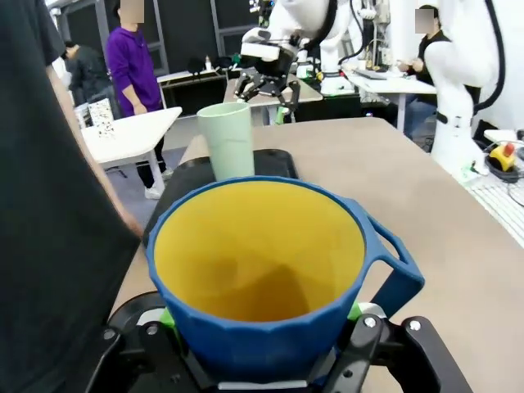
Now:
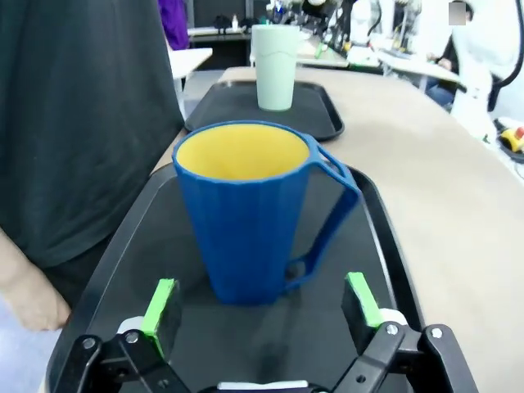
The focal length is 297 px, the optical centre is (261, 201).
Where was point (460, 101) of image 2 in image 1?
[441, 134]
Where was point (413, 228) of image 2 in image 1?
hidden
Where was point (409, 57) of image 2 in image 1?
[385, 76]
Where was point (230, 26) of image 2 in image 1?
[204, 68]
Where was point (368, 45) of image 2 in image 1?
[340, 73]
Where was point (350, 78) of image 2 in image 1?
[317, 130]
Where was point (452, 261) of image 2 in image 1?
out of view
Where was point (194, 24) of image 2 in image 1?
[169, 70]
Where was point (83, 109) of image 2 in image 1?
[24, 271]
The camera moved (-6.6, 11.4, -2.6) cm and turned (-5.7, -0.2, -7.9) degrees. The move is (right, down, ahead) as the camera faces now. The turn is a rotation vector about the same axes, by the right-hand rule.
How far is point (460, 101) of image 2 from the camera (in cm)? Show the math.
Match in image 1: (441, 134)
Lens distortion: too large to triangulate
Estimated depth ≈ 74.3 cm
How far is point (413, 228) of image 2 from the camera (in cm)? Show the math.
Match in image 1: hidden, so can't triangulate
Estimated depth ≈ 28.2 cm
